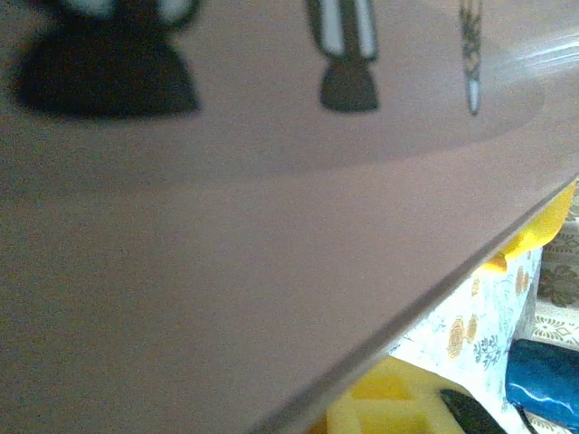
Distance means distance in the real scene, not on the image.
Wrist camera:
The distance of point (532, 299) from point (535, 224) is about 338 millimeters.
Point (500, 253) and point (548, 371) are 266 millimeters apart.
As far as I can tell, point (388, 400) is 60 millimeters from the camera.
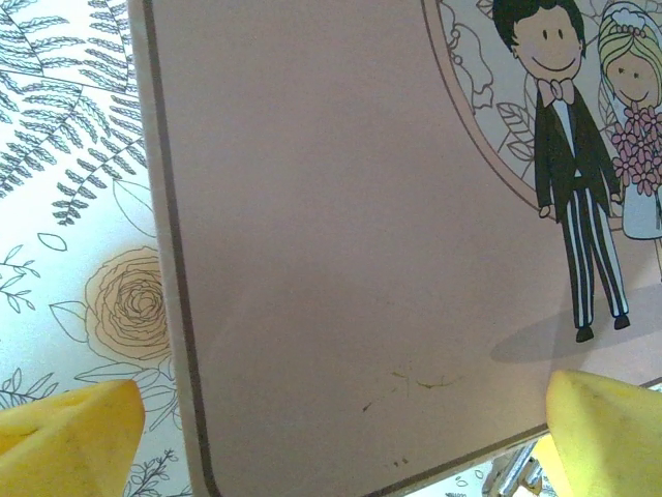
The distance of point (367, 226) from point (157, 196) is about 44 millimeters.
Point (325, 406) and point (495, 338) are 45 millimeters apart.
As far as I can tell, point (325, 406) is 87 millimeters from the camera.
